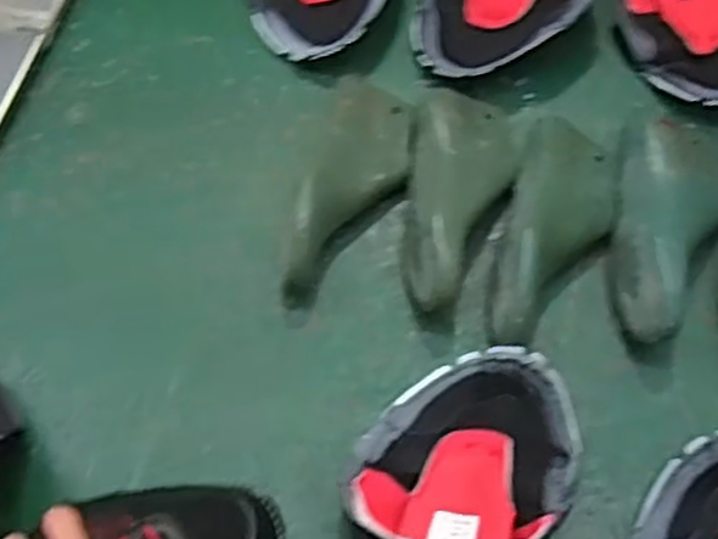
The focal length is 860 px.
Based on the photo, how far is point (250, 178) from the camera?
2.664ft

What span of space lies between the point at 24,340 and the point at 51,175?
168 millimetres

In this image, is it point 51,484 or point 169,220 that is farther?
point 169,220

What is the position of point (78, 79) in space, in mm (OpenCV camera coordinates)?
(-286, -194, 856)

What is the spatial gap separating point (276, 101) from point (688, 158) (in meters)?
0.38

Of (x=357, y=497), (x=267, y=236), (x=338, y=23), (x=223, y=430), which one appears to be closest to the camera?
(x=357, y=497)

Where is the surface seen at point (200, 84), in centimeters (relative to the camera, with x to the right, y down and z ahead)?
(-16.1, -18.8, 85.7)

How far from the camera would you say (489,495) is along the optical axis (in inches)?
24.90

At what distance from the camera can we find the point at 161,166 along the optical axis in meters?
0.82

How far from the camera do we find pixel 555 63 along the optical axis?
85.0 cm

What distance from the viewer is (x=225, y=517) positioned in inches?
24.95

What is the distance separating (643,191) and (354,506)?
1.209 ft

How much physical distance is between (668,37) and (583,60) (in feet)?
0.28

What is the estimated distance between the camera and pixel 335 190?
0.73m

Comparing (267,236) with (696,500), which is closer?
(696,500)

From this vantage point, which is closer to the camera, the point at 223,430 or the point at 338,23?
the point at 223,430

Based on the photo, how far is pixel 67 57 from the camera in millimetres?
869

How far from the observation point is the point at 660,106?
818 mm

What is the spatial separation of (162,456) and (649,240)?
1.409ft

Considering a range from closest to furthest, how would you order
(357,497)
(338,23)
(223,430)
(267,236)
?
(357,497) → (223,430) → (267,236) → (338,23)

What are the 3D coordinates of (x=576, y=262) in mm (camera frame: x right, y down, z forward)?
(187, -7, 754)

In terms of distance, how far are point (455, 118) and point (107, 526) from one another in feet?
1.47

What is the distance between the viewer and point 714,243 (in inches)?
30.08
